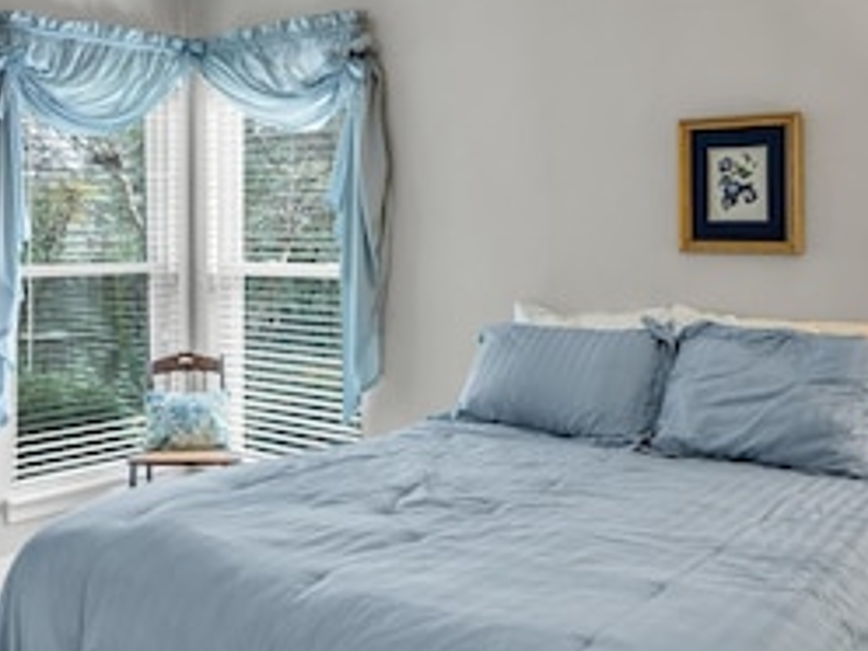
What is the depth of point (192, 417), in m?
4.38
